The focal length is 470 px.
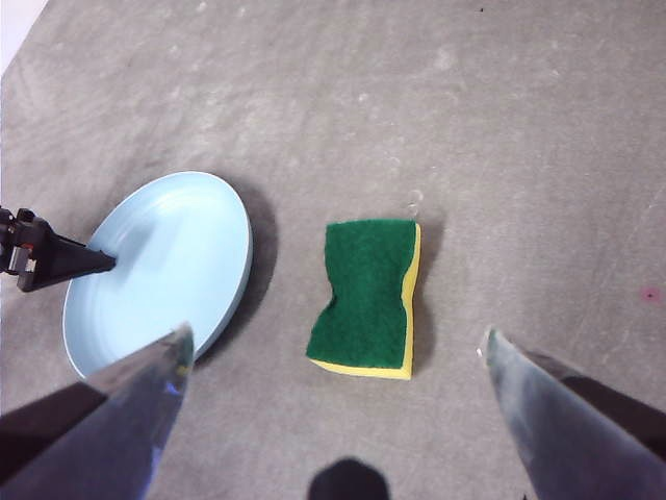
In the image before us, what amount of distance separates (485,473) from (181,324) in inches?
10.29

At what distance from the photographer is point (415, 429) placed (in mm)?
291

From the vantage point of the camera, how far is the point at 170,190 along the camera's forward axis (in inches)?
18.22

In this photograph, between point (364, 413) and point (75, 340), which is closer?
point (364, 413)

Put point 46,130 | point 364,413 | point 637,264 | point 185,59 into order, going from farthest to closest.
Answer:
point 46,130 > point 185,59 > point 364,413 > point 637,264

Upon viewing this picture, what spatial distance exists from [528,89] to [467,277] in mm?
156

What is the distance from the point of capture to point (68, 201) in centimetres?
55.5

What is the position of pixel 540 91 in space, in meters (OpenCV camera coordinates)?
(0.148, -0.117, 0.351)

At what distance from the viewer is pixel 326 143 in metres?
0.422

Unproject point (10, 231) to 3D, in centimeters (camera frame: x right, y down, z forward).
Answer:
(-25.2, -1.3, 35.9)

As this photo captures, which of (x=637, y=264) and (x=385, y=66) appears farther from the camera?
(x=385, y=66)

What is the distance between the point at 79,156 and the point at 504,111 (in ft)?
1.654

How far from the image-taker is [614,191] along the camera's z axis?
299 mm

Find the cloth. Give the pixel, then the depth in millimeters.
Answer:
(366, 295), 304 millimeters

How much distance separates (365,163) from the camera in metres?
0.393

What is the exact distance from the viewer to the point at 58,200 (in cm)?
56.5

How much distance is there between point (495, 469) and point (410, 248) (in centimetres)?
13.8

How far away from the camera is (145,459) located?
0.104 m
